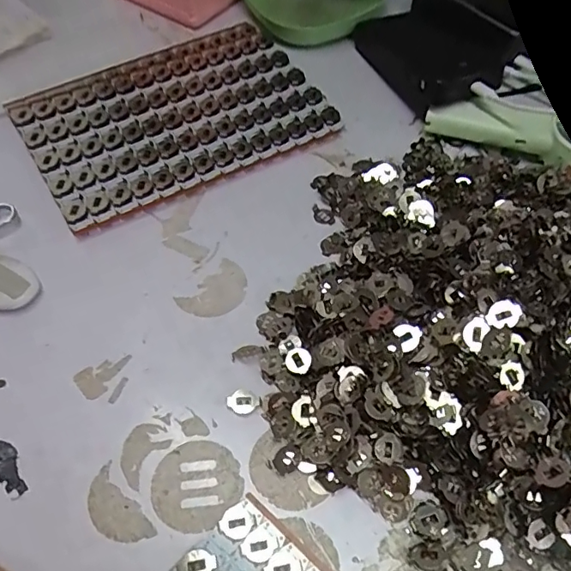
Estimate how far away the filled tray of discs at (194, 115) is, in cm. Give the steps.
Opposite edges: (38, 169), (300, 68)
Physical size ~ 24.8 cm
Size in pixels = sqrt((300 - 38)**2 + (169 - 68)**2) = 281 px
Focal length ~ 510 px
Depth = focal length * physical size / size in pixels = 510 * 24.8 / 281 = 45.0 cm
